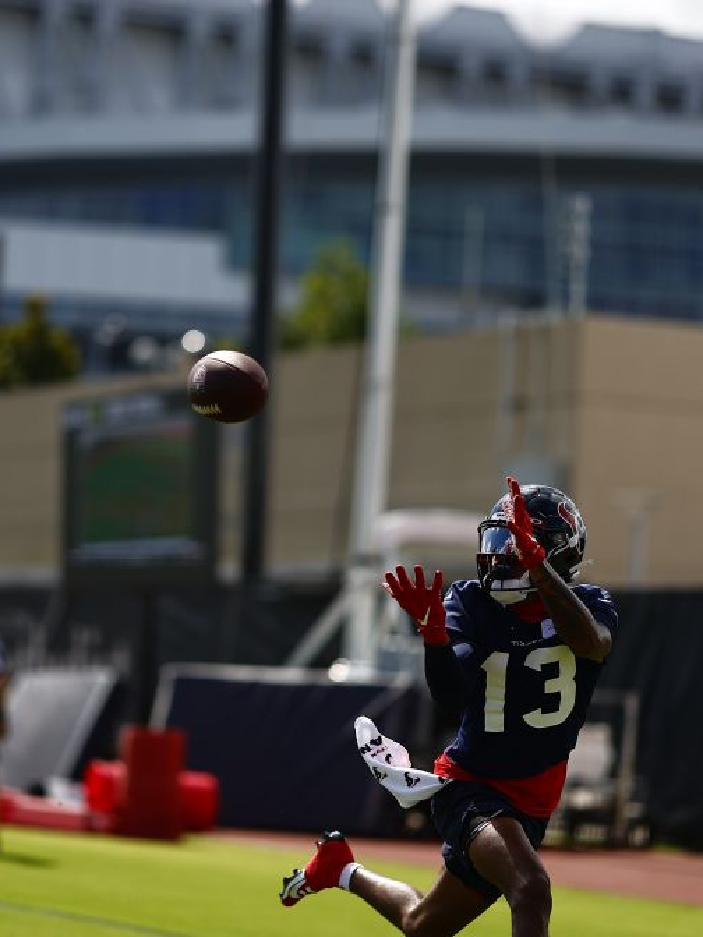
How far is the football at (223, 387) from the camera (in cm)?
910.9
